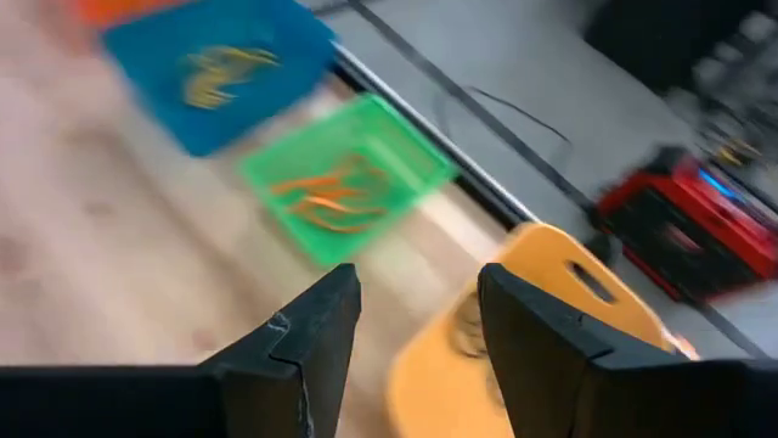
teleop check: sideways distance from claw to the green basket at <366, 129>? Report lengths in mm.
32 mm left.
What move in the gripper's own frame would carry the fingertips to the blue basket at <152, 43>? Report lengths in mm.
235 mm left / 78 mm up / 312 mm forward.
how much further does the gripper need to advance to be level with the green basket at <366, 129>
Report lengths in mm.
310 mm.
